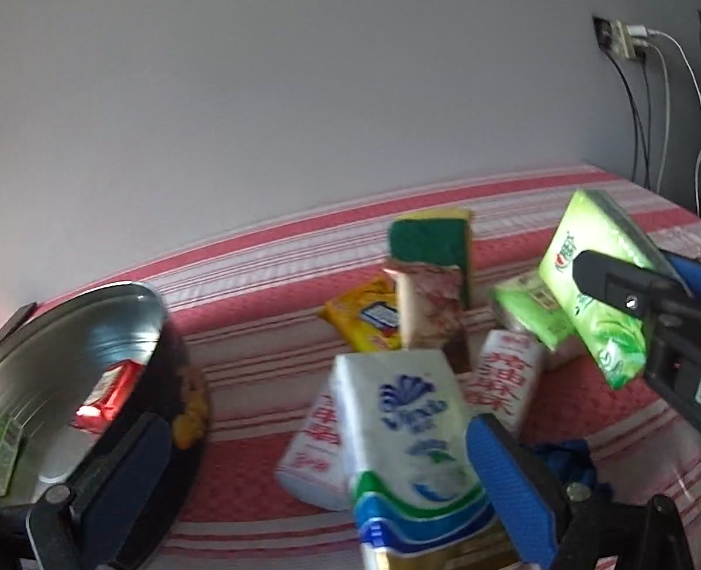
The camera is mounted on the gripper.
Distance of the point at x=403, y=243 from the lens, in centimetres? 23.4 centimeters
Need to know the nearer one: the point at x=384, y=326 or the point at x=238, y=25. The point at x=384, y=326
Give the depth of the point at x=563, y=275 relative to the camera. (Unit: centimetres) 14.0 centimeters
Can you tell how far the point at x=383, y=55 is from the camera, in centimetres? 43.0 centimeters
